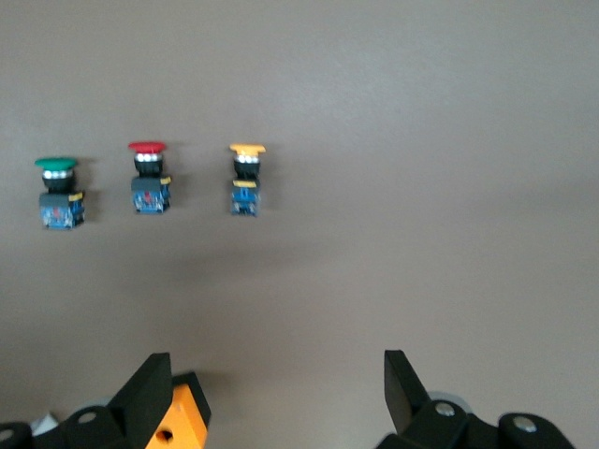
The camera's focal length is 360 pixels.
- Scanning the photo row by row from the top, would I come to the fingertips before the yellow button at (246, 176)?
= no
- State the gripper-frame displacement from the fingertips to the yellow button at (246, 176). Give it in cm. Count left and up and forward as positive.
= (4.8, 8.7, 25.1)
